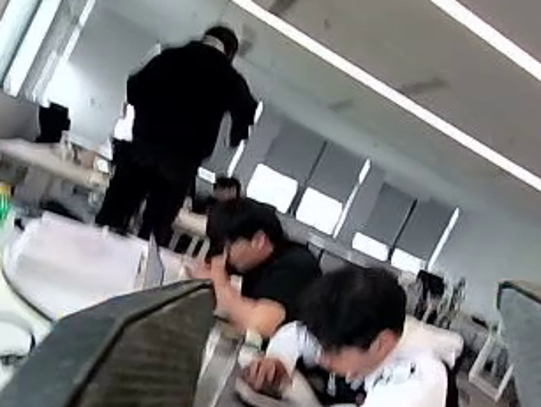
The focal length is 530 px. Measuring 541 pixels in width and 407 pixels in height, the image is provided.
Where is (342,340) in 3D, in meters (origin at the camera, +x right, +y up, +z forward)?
(0.140, -0.268, 1.007)

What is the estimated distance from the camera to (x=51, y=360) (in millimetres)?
68

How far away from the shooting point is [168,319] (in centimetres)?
8.2

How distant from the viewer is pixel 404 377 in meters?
0.975

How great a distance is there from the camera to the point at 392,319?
1.024 metres

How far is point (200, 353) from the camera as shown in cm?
9.4

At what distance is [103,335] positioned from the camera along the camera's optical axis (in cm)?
7.0

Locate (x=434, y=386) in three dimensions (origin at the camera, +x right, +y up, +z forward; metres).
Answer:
(0.315, -0.354, 0.967)

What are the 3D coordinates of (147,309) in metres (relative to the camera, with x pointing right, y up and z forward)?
(-0.017, -0.015, 0.078)

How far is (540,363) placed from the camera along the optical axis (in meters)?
0.074

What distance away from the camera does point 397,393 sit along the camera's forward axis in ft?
3.088

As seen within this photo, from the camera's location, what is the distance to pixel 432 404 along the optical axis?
3.096ft
